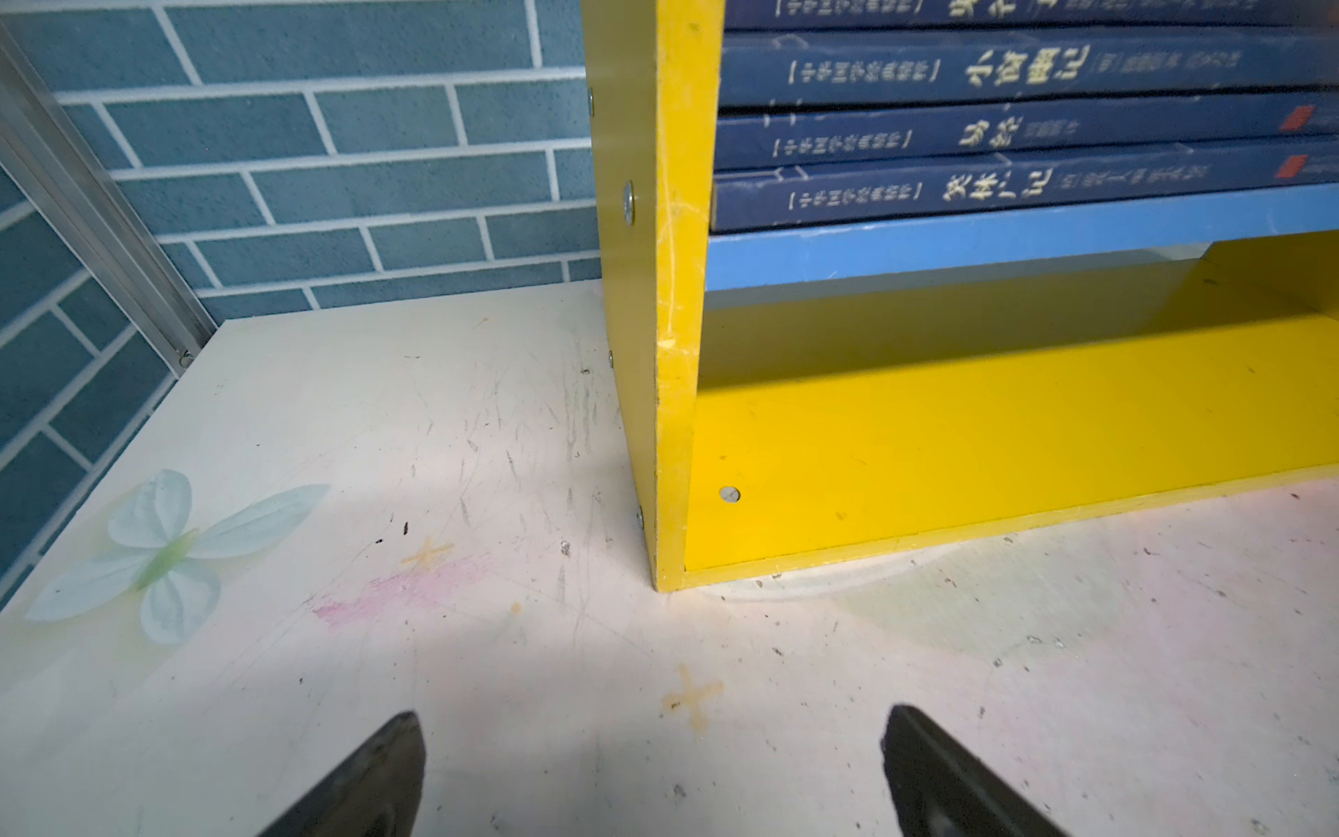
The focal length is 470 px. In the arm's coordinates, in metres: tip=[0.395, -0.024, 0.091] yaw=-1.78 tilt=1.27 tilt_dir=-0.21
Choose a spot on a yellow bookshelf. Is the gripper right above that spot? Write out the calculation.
Yellow bookshelf: pixel (942, 435)
Going straight down, the gripper lands at: (655, 812)
Error right in the image ≈ 0.156 m
Error up in the image ≈ 0.152 m
Image right, in the arm's axes = (cos(yaw), sin(yaw)) = (cos(-1.78), sin(-1.78)) = (-0.208, -0.978)
Image up, in the arm's axes = (-sin(yaw), cos(yaw)) = (0.978, -0.208)
Move = error right × image right + error up × image up = 0.156 × (-0.208, -0.978) + 0.152 × (0.978, -0.208) = (0.116, -0.184) m
New position = tip + move = (0.395, -0.024) + (0.116, -0.184) = (0.511, -0.208) m
Length of the move = √(0.116² + (-0.184)²) = 0.218 m
Lined up (within 0.02 m)? 0.218 ≥ 0.02, so no
